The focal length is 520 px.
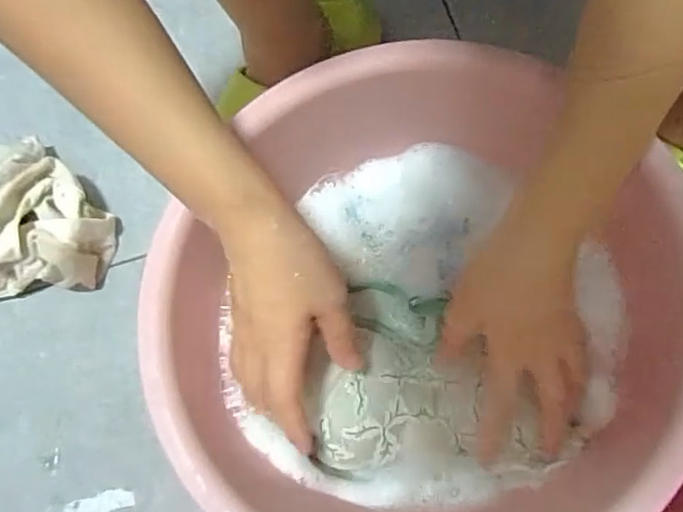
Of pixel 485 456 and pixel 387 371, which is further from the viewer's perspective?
pixel 387 371

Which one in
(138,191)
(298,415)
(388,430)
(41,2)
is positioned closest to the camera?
(41,2)

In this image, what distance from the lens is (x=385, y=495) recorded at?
357mm

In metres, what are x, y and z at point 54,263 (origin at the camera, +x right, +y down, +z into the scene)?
(-0.233, 0.009, 0.474)

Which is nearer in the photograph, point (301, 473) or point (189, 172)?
point (189, 172)

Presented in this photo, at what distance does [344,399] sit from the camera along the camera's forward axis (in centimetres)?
36.4

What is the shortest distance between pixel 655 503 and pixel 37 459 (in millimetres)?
475

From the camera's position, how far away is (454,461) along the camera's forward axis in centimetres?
36.5

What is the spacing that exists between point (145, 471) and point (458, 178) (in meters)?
0.357

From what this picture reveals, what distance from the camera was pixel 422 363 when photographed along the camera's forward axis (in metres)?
0.395

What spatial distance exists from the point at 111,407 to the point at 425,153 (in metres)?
0.347

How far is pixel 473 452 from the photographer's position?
0.361 meters

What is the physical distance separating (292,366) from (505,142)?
0.236 metres

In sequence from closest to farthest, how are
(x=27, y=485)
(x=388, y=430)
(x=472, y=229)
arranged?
1. (x=388, y=430)
2. (x=472, y=229)
3. (x=27, y=485)

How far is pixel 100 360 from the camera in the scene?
49.2 centimetres

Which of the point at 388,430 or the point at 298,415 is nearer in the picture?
the point at 298,415

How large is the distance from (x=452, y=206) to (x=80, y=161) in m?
0.376

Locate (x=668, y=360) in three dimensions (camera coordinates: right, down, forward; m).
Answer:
(0.193, 0.061, 0.278)

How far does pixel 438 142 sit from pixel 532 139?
0.074 m

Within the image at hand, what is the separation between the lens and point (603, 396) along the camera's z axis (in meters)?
0.324

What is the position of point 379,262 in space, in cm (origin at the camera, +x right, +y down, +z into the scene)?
(3.3, 0.6, 42.0)

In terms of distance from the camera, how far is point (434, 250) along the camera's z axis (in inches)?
16.17

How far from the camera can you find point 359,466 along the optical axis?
14.18 inches
